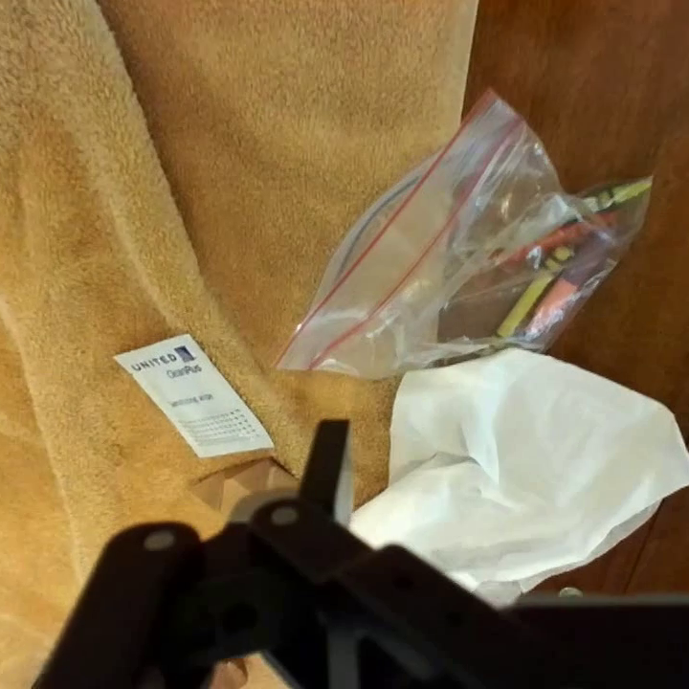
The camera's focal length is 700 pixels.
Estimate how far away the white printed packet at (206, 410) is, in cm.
39.2
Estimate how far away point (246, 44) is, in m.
0.31
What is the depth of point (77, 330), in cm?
36.7
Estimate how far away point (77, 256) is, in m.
0.35
